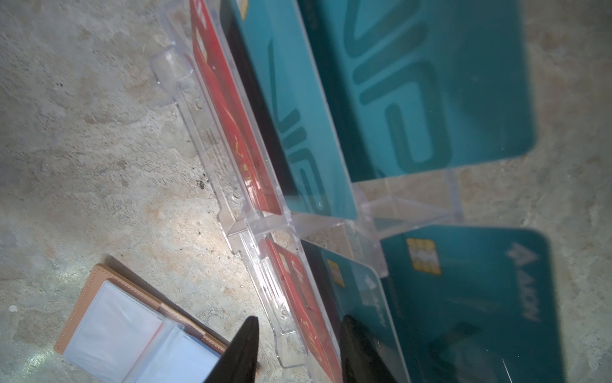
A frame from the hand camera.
On a centred gripper, which side is a bumper pad against the teal card at x=468, y=283 least needed, left or right?
Left.
When the red credit card at x=211, y=61 and the teal card at x=468, y=283 are slid together sideways, which edge of the red credit card at x=211, y=61 makes contact, right or left?
Right.
If a sensor reports each object's distance from the lens in meters, which reading would be lower, the teal card at x=468, y=283 or the red credit card at x=211, y=61?
The teal card.
Someone says the teal card at x=468, y=283 is nearer to the camera than the red credit card at x=211, y=61. Are they right?
Yes.
With x increasing rightward, is the step dx from the image centre to the red credit card at x=211, y=61 positive?
No.
